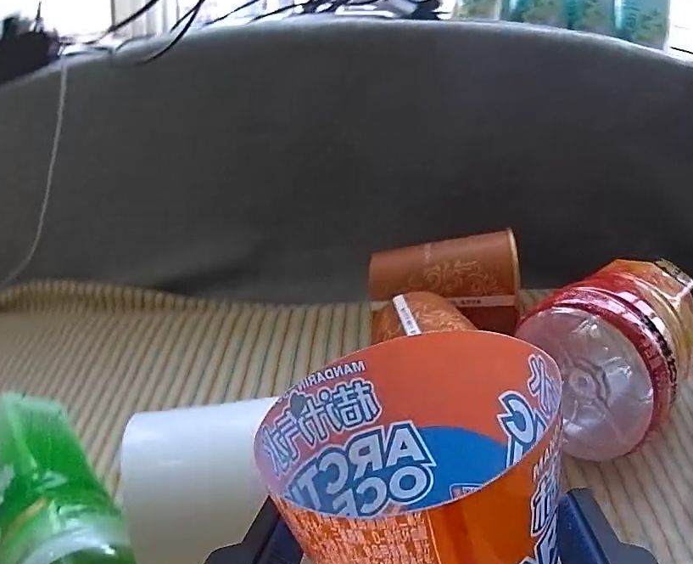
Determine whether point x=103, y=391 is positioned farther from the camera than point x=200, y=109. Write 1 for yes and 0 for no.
0
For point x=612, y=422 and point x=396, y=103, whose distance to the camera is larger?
That's point x=396, y=103.
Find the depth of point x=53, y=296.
Roughly 409 mm.
